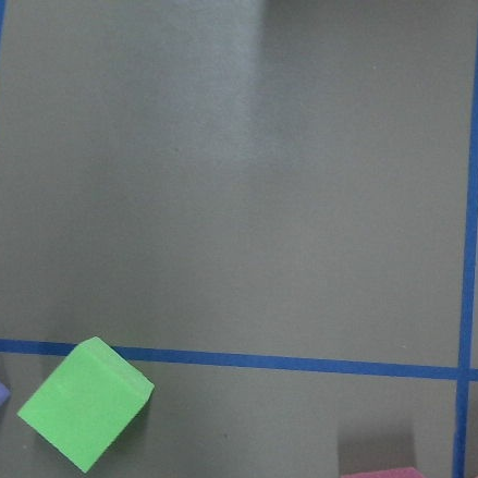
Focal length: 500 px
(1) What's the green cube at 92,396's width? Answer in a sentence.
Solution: Width-wise, the green cube at 92,396 comes in at 72 millimetres.
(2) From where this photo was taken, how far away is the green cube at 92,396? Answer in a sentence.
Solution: Measured from the camera, the green cube at 92,396 is 330 millimetres away.
